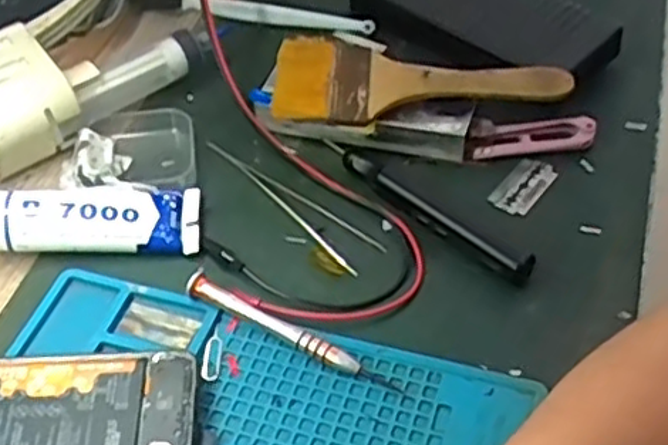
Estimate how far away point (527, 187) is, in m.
0.440
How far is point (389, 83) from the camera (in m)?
0.443
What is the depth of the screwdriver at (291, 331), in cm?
37.9
